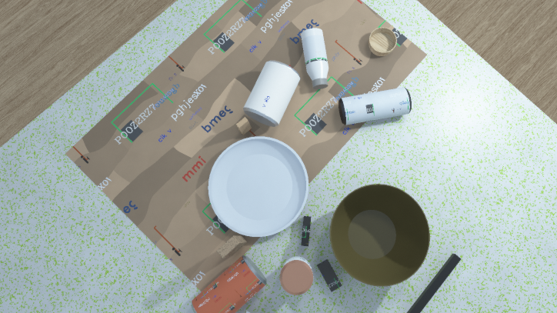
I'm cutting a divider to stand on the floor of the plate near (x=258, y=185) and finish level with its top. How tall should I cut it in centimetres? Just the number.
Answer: 2.1
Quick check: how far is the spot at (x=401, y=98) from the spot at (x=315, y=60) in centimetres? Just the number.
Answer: 18.0
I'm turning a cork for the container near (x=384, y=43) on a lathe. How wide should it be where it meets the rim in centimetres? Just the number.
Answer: 5.3
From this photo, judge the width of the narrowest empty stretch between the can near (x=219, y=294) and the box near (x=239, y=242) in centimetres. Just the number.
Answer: 1.4
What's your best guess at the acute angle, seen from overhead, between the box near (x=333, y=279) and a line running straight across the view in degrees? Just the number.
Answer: 61
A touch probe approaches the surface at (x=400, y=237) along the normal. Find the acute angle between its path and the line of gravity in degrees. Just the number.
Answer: 44
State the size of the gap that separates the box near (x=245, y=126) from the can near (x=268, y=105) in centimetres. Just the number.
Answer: 1.3
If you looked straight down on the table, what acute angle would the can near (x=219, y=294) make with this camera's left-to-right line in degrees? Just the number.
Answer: 41
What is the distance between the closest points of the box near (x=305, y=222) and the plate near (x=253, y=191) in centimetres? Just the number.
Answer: 0.8
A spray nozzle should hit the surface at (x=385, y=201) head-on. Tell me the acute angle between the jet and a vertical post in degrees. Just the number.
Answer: 54
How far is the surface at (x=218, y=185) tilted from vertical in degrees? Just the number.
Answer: 60
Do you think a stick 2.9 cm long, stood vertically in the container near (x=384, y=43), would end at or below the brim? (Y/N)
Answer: N
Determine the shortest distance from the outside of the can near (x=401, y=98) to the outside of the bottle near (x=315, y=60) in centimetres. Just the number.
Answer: 3.6
